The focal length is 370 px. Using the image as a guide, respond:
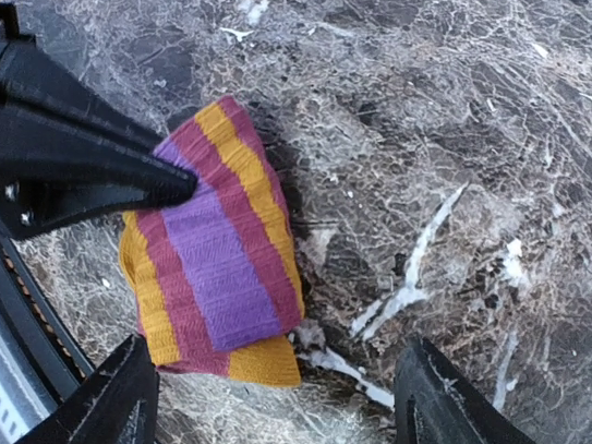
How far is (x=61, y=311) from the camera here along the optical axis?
0.615ft

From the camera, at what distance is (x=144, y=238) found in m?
0.136

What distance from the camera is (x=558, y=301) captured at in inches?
5.05

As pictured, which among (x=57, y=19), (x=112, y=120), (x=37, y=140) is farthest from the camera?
(x=57, y=19)

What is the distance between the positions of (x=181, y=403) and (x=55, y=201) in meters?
0.108

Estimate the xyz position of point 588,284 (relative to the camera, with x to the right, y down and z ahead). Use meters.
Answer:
(0.127, 0.026, 0.126)

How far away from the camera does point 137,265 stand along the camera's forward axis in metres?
0.136

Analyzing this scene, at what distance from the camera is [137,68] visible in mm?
211

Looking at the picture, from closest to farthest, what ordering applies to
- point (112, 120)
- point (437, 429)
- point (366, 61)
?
point (437, 429) → point (112, 120) → point (366, 61)

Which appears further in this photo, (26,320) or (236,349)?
(26,320)

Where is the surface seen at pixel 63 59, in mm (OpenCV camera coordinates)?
(-185, -132, 240)

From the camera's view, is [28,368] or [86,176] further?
[28,368]

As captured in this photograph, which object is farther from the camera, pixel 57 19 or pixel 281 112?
pixel 57 19

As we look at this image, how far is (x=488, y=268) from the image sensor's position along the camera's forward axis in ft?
0.456

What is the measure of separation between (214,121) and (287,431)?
13.3 cm

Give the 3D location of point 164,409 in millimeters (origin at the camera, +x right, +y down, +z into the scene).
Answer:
(-64, 92, 159)

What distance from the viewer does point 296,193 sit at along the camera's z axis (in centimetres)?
16.6

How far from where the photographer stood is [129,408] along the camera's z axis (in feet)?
0.251

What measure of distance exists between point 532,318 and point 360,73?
0.446ft

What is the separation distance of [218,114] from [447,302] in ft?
0.391

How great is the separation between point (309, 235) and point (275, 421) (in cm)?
8.3

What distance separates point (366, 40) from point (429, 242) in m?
0.106

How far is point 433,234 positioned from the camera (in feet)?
0.485
